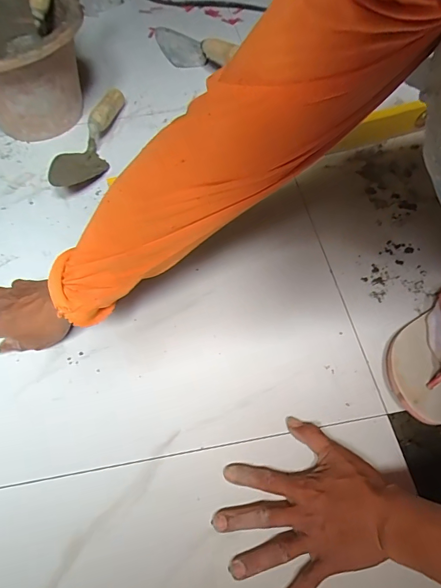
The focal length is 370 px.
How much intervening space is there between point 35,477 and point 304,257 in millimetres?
416

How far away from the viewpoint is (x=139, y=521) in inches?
14.24

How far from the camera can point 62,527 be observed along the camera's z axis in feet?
1.184

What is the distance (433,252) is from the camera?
0.506 meters

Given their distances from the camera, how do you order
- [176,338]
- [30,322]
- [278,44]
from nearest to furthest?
[278,44] < [30,322] < [176,338]

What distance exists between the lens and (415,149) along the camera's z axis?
612 mm

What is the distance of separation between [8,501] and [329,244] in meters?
0.489

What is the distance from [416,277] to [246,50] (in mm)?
380

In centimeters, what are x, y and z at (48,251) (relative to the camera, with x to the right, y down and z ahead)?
(-25.5, -6.4, 54.4)

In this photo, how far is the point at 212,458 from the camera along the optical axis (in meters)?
0.386

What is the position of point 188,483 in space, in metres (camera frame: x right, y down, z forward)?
(-0.032, 0.194, 0.375)

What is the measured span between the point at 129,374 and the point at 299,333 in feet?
0.702

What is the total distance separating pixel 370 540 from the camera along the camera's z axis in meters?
0.314

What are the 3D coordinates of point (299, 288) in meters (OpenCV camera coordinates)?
(0.107, -0.007, 0.492)

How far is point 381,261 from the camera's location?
503mm

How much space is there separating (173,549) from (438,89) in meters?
0.417

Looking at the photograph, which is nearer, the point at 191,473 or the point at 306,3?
the point at 306,3

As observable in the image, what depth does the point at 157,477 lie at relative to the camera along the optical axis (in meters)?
0.380

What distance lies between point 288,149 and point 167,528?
357 mm

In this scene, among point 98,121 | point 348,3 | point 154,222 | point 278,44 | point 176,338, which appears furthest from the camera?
point 98,121

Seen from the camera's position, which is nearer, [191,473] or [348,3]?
[348,3]

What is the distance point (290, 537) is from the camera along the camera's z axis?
340 millimetres

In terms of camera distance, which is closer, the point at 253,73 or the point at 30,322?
the point at 253,73
